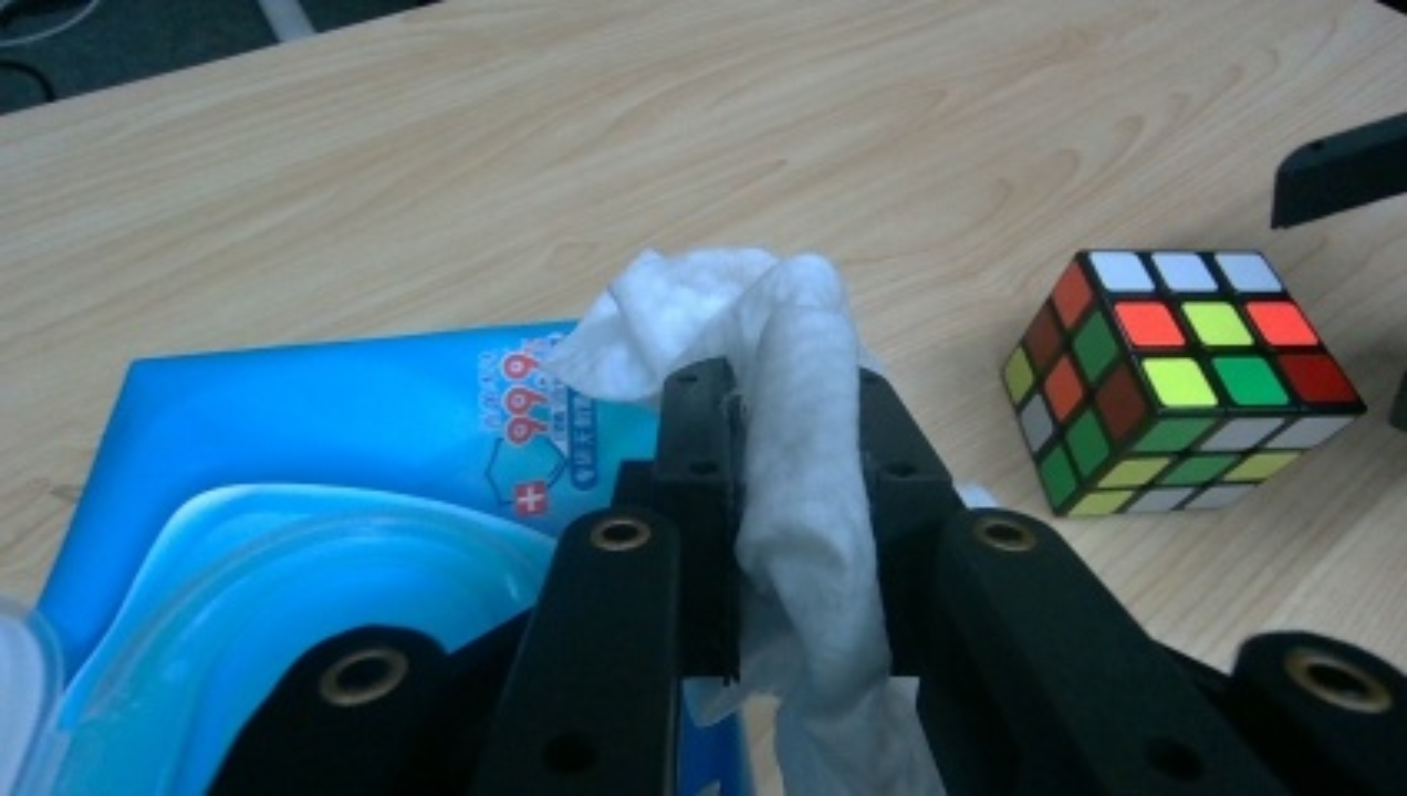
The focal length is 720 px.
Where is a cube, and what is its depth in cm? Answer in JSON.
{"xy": [1179, 386], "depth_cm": 17.5}
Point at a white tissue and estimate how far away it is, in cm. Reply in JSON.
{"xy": [808, 585], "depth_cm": 7.5}
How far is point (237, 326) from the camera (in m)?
0.241
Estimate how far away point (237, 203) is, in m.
0.275
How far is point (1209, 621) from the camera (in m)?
0.200
